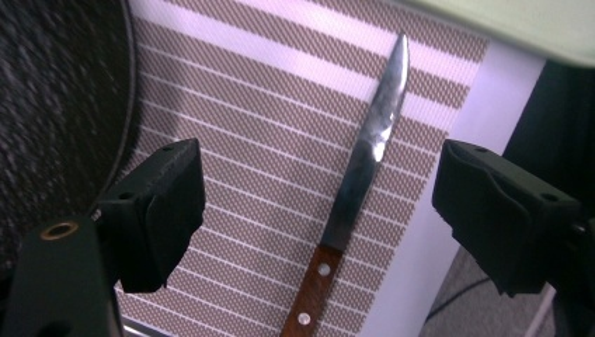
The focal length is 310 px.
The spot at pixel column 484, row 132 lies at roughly 14.6 cm from the camera.
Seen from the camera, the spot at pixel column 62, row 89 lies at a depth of 14.5 cm.
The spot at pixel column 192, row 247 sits 16.2 cm from the camera.
